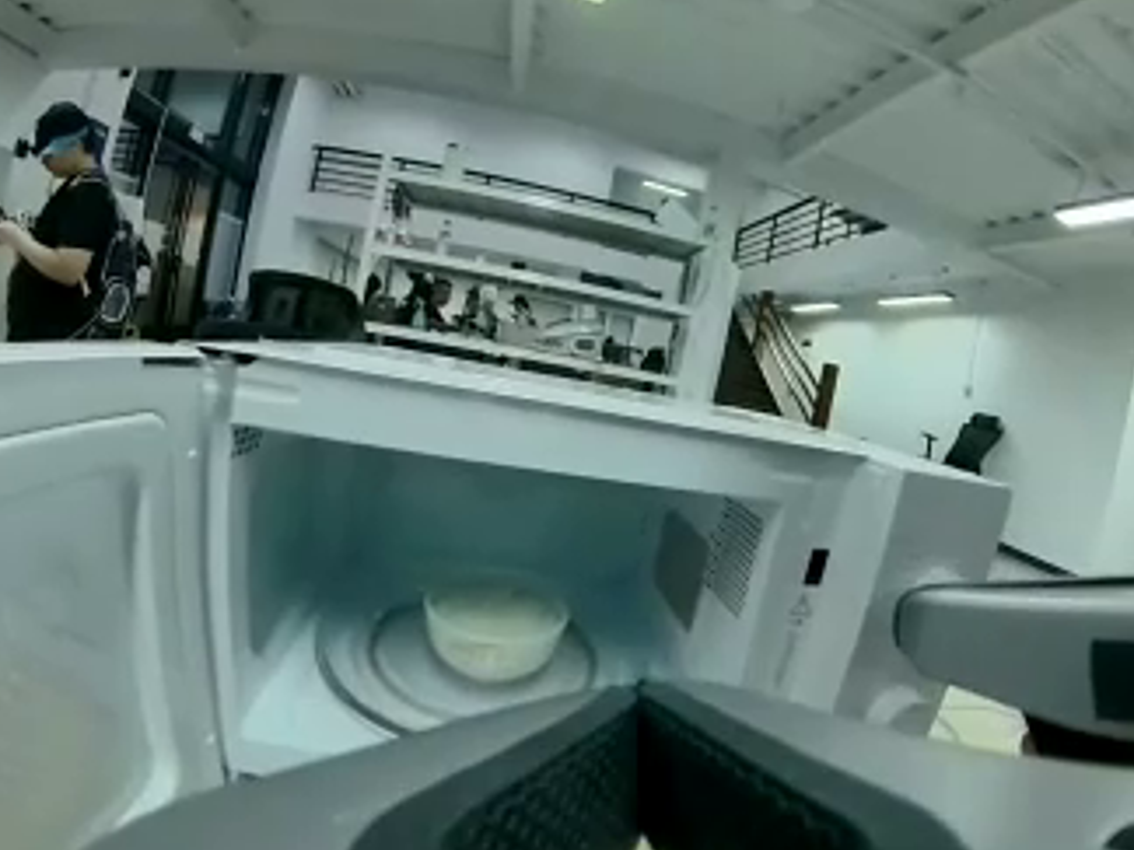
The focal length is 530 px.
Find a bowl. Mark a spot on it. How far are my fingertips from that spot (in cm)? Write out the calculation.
Where the fingertips would meet: pixel (667, 671), depth ~ 11.0 cm
Bowl: pixel (491, 631), depth ~ 32.9 cm
Forward = object depth - fingertip depth = 32.9 - 11.0 = 21.9 cm
Right of the fingertips ~ -9.9 cm
Down from the fingertips ~ 8.1 cm
Straight-line distance = sqrt(forward**2 + right**2 + down**2) = sqrt(21.9**2 + (-9.9)**2 + 8.1**2) = 25.4 cm
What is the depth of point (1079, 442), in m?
3.821
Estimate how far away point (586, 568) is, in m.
0.538
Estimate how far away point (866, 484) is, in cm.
27.9
